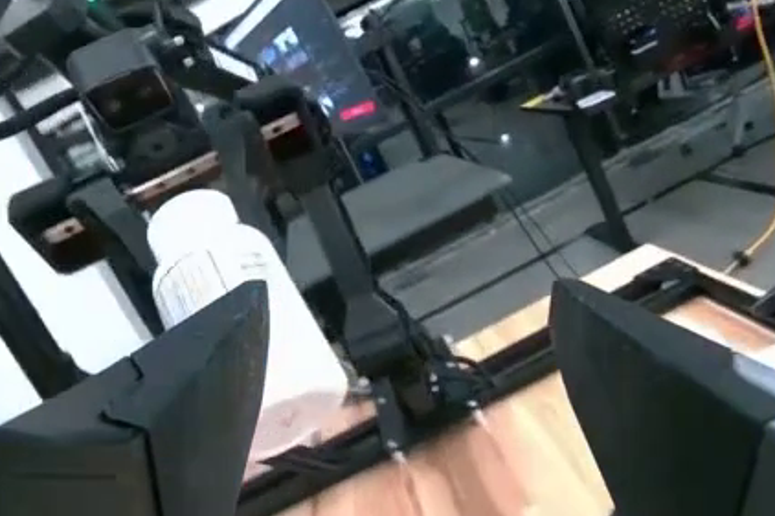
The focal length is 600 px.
Input: From the wrist camera's view, on which side of the gripper, left or right, could another object sit while sharing the white cap at (x=197, y=212)'s side?
[A] right
[B] left
Output: B
Input: To line up the gripper with the white cap at (x=197, y=212), which way, left or right, should the gripper be moved in the camera's view?
[A] right
[B] left
Output: B
